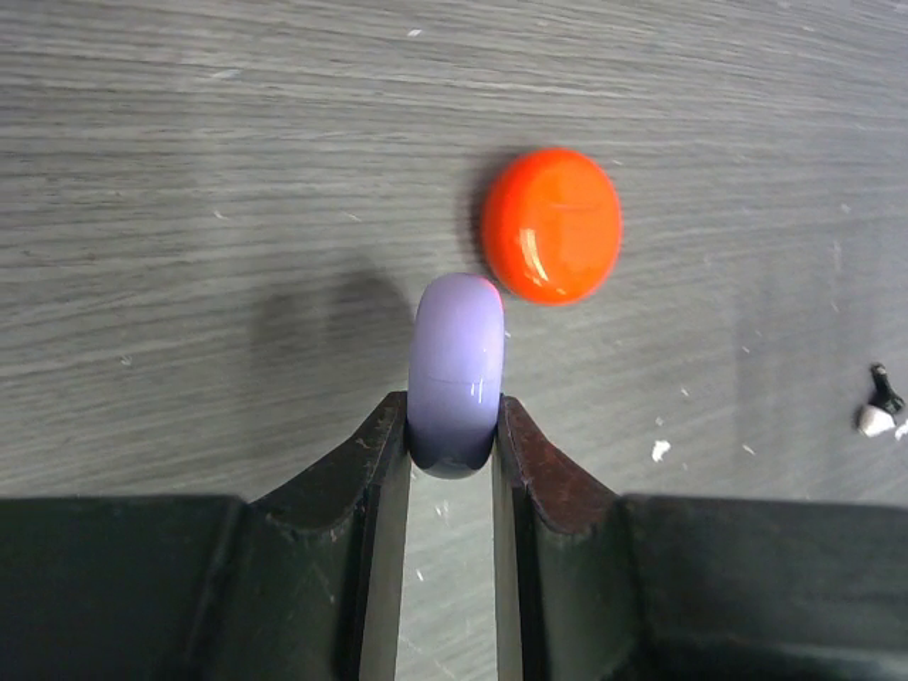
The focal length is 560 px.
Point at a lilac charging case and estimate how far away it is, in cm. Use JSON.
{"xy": [458, 336], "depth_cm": 11.6}
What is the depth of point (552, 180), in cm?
16.5
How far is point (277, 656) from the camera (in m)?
0.05
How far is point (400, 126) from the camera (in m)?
0.16
